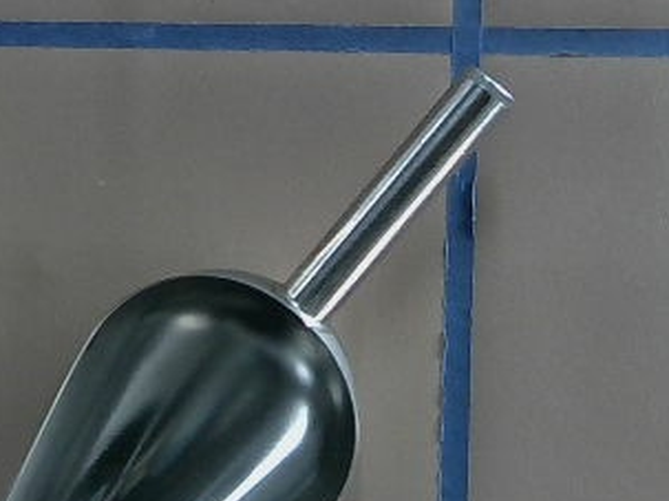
Prompt: Find the distance between the metal scoop seen at x=193, y=480 and the spot at x=555, y=305. [centimetres] A rough figure will do.
Response: Estimated: 14 cm.

Prompt: Quick sanity check: the spot at x=226, y=451 more than 47 cm out from the camera? (Y/N)
Response: N

Prompt: Need depth of the metal scoop seen at x=193, y=480 from the camera. [centimetres] A rough figure will do.
Response: The camera is 35 cm from the metal scoop seen at x=193, y=480.

Prompt: How far into the scene is the spot at x=7, y=235, counting from the camera? [centimetres] A rough figure will do.
Response: Around 38 cm.

Prompt: If I drew a straight line from the spot at x=226, y=451 to the spot at x=628, y=208, how long would it be? [centimetres] A rough figure will do.
Response: They're about 16 cm apart.

Prompt: Check: the spot at x=511, y=62 nearer than 27 cm to camera? (Y/N)
Response: N

Prompt: What is the Euclidean distance between the spot at x=173, y=429 and the spot at x=7, y=235? [centimetres] A rough figure will do.
Response: Close to 10 cm.

